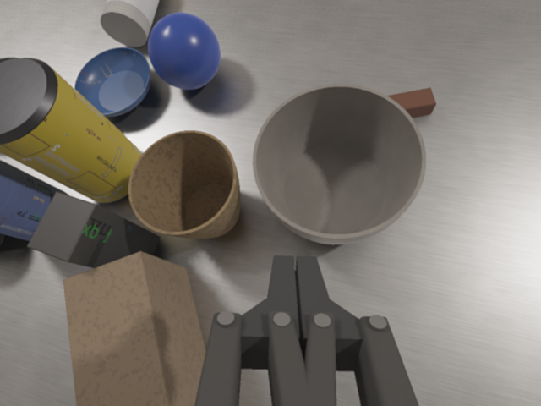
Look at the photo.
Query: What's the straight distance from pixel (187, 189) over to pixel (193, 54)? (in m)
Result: ~0.117 metres
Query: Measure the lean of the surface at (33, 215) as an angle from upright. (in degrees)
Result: ~0°
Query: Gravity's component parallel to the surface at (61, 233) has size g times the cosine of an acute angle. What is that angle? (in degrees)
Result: ~90°
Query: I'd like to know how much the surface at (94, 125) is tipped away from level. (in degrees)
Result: ~90°
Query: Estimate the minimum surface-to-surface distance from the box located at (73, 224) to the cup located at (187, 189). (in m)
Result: ~0.012 metres
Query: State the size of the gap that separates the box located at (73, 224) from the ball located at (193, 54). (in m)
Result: ~0.135 metres
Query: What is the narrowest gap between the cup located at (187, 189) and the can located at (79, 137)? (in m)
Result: ~0.039 metres
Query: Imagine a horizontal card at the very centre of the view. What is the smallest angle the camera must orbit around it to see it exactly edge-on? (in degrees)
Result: ~70°
